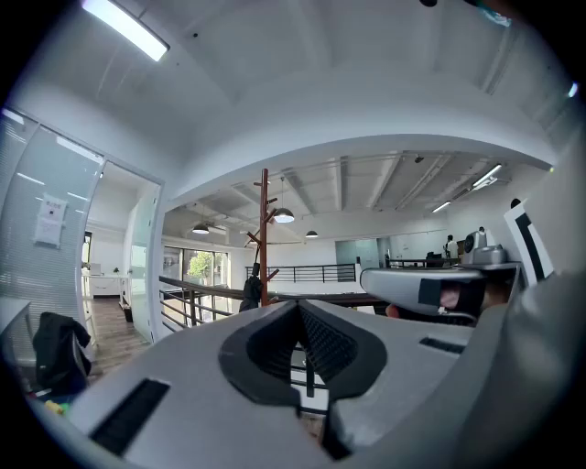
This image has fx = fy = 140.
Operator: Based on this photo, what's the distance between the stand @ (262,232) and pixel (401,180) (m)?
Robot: 4.86 meters
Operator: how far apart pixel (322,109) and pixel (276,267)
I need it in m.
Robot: 6.47 meters
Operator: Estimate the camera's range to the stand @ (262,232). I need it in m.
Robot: 0.66 meters
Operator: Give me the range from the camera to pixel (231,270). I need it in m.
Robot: 6.69 meters
